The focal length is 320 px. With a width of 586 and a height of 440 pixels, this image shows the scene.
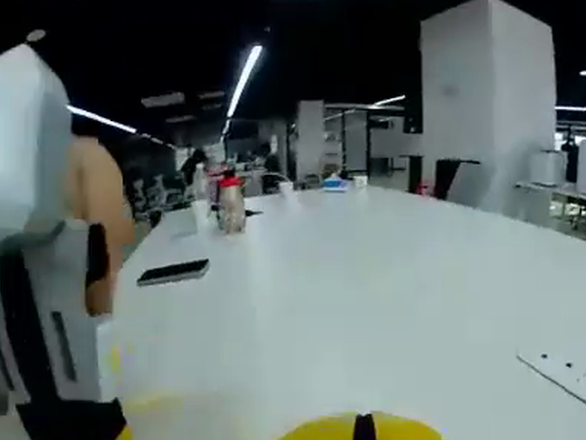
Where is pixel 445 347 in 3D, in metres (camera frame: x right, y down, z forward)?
(0.169, 0.141, 0.312)

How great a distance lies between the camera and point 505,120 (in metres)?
2.29

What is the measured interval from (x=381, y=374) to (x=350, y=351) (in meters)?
0.05

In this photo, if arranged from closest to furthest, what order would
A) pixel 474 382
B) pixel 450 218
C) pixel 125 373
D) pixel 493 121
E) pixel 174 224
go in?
pixel 474 382 → pixel 125 373 → pixel 450 218 → pixel 174 224 → pixel 493 121

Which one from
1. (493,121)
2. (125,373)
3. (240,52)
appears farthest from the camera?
(240,52)

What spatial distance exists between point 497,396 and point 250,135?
231.51 inches

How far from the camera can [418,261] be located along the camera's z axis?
58.8 cm

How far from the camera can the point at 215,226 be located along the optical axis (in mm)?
1116

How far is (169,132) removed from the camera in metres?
5.34

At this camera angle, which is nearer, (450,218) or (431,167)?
(450,218)

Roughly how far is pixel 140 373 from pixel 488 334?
16.84 inches

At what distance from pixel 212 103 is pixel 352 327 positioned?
5.69m

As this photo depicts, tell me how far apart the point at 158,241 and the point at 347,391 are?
87.6 cm

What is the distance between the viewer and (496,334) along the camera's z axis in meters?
0.32

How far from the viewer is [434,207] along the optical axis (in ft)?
3.67

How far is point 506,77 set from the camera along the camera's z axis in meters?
2.23

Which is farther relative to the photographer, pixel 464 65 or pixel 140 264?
pixel 464 65

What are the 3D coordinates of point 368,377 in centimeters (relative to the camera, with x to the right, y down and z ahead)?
(7.2, 15.6, 28.6)

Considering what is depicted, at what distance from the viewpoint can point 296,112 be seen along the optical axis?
573.0 cm

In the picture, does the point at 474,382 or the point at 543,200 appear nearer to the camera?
the point at 474,382

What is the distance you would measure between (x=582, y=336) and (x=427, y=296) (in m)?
0.24

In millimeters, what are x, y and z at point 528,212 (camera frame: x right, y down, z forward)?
(2150, -156, 2429)

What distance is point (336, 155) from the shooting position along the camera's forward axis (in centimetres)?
599.2
